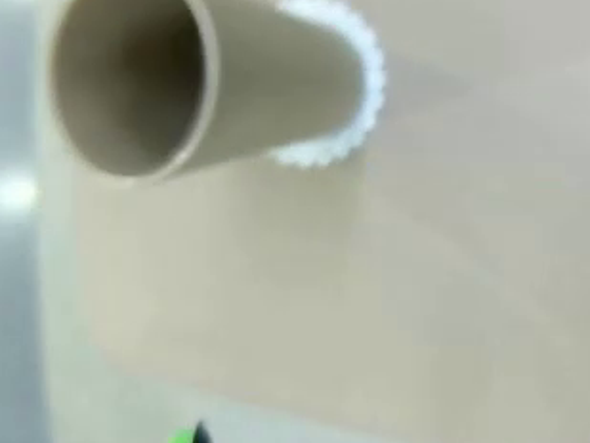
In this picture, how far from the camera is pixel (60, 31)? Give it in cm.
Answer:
Around 26.4 cm.
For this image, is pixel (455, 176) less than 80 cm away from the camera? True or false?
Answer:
true
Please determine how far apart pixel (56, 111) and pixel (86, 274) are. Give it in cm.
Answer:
About 25.8 cm.
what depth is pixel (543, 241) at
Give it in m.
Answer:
Maybe 0.345 m.
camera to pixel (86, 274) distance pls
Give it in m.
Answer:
Around 0.507 m.
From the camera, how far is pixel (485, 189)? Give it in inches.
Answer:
The depth is 14.0 in.
